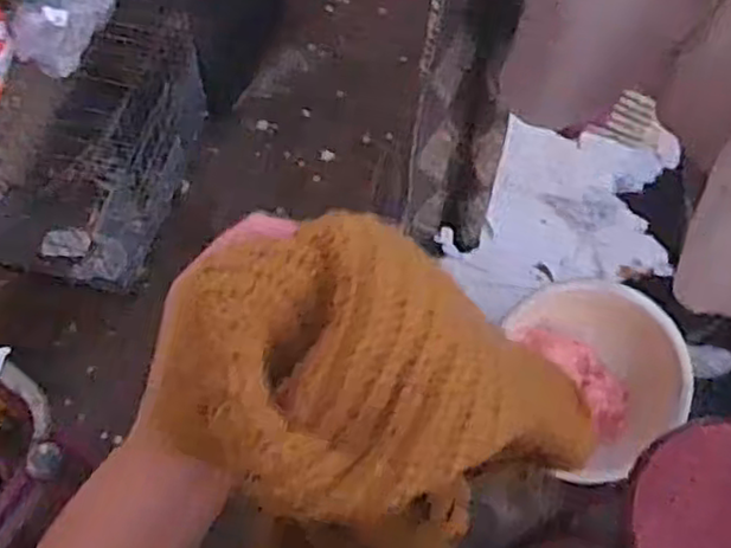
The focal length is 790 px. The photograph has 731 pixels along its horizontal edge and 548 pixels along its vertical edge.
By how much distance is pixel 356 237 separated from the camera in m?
0.330

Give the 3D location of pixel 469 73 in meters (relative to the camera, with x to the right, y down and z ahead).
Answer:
(0.139, -0.276, 1.097)

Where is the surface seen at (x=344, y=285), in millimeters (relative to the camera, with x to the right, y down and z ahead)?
(-9, 4, 316)

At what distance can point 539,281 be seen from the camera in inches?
62.48

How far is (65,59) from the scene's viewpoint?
1326 millimetres

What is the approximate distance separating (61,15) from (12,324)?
0.654 m

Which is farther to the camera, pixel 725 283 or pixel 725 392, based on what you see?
pixel 725 392

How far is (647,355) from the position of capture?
4.665 feet

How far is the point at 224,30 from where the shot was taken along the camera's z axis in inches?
74.76

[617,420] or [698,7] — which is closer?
[698,7]

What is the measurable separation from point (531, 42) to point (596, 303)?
71.4 centimetres

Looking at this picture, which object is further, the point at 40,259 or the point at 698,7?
the point at 40,259

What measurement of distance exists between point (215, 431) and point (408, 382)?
7.6 centimetres

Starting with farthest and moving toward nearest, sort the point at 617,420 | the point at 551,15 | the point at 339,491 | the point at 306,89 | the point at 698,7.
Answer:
the point at 306,89 > the point at 617,420 > the point at 551,15 > the point at 698,7 > the point at 339,491

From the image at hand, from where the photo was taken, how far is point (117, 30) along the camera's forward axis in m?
1.495

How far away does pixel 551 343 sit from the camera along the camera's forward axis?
58.00 inches

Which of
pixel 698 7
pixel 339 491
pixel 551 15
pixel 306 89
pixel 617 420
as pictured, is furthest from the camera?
pixel 306 89

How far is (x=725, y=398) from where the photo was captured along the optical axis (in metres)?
1.506

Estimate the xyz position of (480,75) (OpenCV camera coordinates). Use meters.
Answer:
(0.154, -0.274, 1.100)

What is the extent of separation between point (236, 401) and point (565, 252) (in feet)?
4.724

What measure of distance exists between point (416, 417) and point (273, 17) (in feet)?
6.235

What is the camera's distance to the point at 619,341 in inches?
56.90

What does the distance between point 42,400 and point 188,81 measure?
3.031 feet
